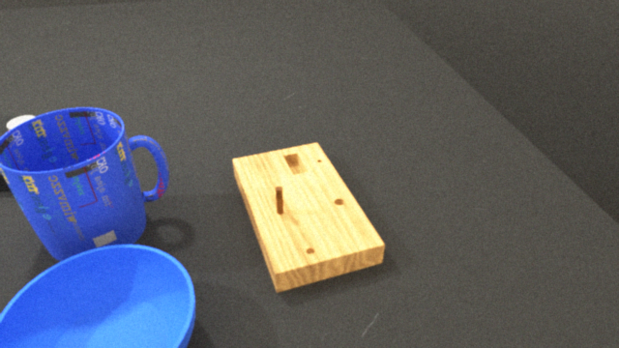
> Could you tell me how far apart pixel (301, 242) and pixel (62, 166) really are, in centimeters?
24.1 centimetres
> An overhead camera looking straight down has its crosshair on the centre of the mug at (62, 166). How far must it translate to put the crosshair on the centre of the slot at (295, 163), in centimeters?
20.2 centimetres
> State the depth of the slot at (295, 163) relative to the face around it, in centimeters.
1.3 centimetres
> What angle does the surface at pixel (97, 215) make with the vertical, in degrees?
2°
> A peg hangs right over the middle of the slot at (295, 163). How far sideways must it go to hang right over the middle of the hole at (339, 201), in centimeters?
7.5 centimetres
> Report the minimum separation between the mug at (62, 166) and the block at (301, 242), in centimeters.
6.9 centimetres
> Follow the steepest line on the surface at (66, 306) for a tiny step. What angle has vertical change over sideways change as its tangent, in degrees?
44°
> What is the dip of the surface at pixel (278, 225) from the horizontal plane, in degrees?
0°
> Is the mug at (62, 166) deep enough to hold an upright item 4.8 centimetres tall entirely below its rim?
yes
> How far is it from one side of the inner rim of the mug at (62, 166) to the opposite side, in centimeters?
9.4 centimetres
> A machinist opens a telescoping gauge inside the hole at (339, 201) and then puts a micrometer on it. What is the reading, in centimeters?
1.0 centimetres
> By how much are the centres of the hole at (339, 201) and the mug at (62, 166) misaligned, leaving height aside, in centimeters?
23.1 centimetres
